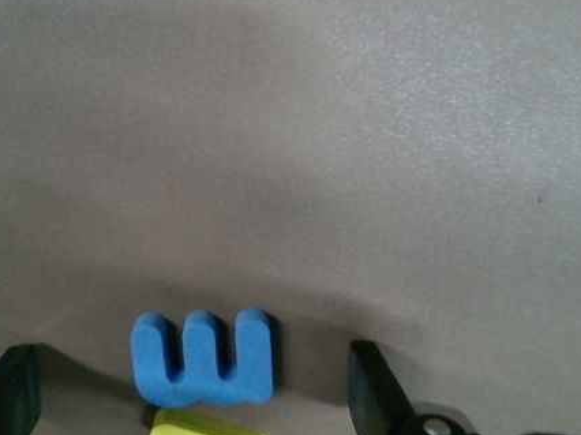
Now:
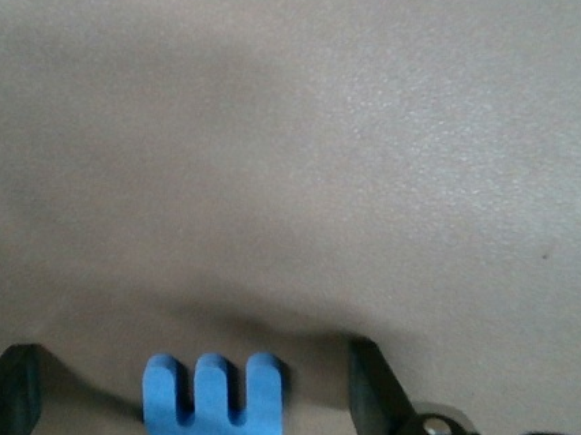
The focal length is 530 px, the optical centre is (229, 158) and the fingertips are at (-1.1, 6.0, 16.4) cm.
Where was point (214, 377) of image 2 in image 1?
[202, 333]
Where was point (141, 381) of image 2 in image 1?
[130, 344]
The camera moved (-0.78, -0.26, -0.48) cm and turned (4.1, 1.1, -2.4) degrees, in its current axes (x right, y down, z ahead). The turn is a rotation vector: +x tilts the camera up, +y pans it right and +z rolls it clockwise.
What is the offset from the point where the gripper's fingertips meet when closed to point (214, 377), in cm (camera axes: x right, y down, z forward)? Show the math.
Same point in image 1: (202, 333)
Lens distortion: small
Corrected for the turn = (202, 333) rotated by (-4.1, -1.1, 2.4) degrees = (183, 375)
Disparity in x = 183 − 214 = -31 px
Pixels from centre = 183 − 229 = -46 px
Depth = (focal length × move right − pixels from centre × move ahead) ÷ disparity = (530 × (-0.78) − (-46) × (-0.48)) ÷ (-31) = (-413.4 − 22.08) ÷ (-31) = -435.48 ÷ (-31) = 14.0 cm
Right of the camera = (x − centre x) × depth ÷ focal length = (214 − 229) × 14.0 ÷ 530 = -0.4 cm
Down from the camera = (y − centre y) × depth ÷ focal length = (377 − 158) × 14.0 ÷ 530 = 5.8 cm
Offset = (right, down, depth) − fingertips = (-0.4, 5.8, 14.0) − (-1.1, 6.0, 16.4) = (0.7, -0.2, -2.4) cm
Between the fingers? yes
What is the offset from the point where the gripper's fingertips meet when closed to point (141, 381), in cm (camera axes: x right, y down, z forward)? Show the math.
Same point in image 1: (130, 344)
Lens distortion: small
Corrected for the turn = (130, 344) rotated by (-4.1, -1.1, 2.4) degrees = (108, 384)
Disparity in x = 108 − 141 = -33 px
Pixels from centre = 108 − 229 = -121 px
Depth = (focal length × move right − pixels from centre × move ahead) ÷ disparity = (530 × (-0.78) − (-121) × (-0.48)) ÷ (-33) = (-413.4 − 58.08) ÷ (-33) = -471.48 ÷ (-33) = 14.3 cm
Right of the camera = (x − centre x) × depth ÷ focal length = (141 − 229) × 14.3 ÷ 530 = -2.4 cm
Down from the camera = (y − centre y) × depth ÷ focal length = (381 − 158) × 14.3 ÷ 530 = 6.0 cm
Offset = (right, down, depth) − fingertips = (-2.4, 6.0, 14.3) − (-1.1, 6.0, 16.4) = (-1.3, 0.0, -2.1) cm
Between the fingers? yes
